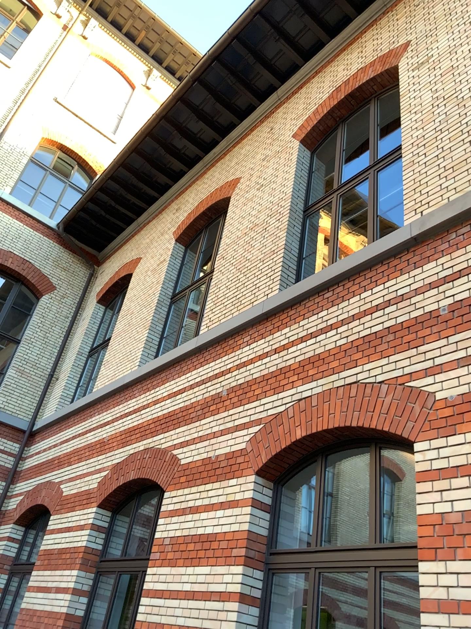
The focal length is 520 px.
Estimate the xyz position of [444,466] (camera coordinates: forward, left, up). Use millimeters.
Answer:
(3414, -1372, -1038)

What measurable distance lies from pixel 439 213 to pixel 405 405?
5.56ft

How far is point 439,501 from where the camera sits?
3.35 m

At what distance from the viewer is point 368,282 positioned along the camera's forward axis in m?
4.93

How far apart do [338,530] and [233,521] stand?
1.03 metres

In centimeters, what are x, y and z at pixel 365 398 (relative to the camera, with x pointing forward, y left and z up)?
(430, -108, -74)

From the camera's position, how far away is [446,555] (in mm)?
3127

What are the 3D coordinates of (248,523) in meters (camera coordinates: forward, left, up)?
(4.64, -0.12, -1.91)

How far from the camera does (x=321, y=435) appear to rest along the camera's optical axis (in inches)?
179

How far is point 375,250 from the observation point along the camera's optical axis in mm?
4945

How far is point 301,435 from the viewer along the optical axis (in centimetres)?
466

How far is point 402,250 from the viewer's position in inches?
190

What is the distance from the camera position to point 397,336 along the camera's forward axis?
4363 mm

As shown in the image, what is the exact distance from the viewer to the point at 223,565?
4809 mm

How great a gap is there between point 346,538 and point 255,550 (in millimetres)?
818
